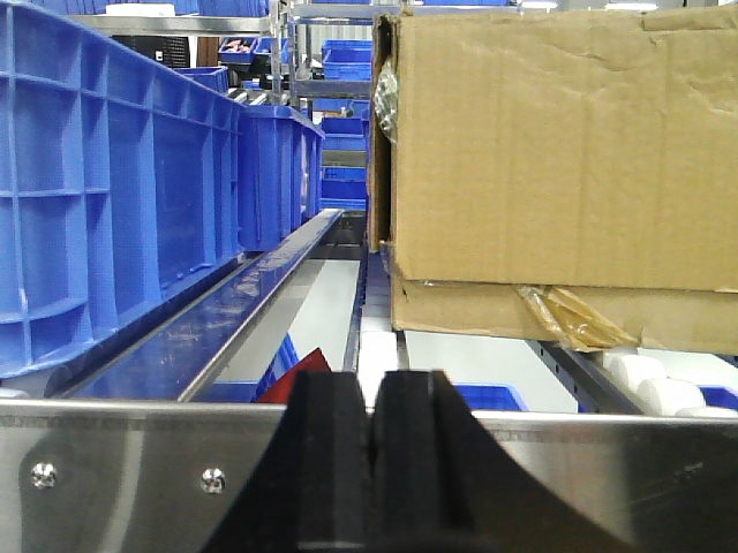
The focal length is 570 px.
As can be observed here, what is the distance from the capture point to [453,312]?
0.367m

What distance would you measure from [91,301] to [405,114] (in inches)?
8.12

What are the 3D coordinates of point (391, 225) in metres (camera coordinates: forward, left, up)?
(0.376, -0.017, 0.021)

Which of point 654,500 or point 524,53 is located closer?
point 654,500

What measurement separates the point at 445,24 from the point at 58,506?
0.299 meters

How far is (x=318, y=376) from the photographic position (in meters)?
0.109

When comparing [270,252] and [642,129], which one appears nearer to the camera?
[642,129]

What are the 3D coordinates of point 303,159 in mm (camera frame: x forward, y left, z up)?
(820, 91, 141)

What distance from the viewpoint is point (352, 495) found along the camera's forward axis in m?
0.076

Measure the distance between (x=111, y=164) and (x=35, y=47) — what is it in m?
0.078

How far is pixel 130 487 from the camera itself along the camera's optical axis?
7.52 inches

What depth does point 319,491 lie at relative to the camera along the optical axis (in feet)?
0.252

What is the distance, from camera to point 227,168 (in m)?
0.564

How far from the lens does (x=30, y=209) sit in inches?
10.37

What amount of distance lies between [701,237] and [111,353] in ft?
1.127

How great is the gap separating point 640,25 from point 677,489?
0.243 meters

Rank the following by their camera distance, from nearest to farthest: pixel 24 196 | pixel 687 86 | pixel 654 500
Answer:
pixel 654 500 → pixel 24 196 → pixel 687 86

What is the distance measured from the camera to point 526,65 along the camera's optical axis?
12.84 inches

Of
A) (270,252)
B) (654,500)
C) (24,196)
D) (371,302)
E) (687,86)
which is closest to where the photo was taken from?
(654,500)

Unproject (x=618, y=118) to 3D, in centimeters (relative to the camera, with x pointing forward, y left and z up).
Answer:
(32.4, -14.4, 7.9)

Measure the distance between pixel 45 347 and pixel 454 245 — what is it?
0.229m

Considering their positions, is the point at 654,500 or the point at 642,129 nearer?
the point at 654,500

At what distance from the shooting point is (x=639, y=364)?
1.102 ft
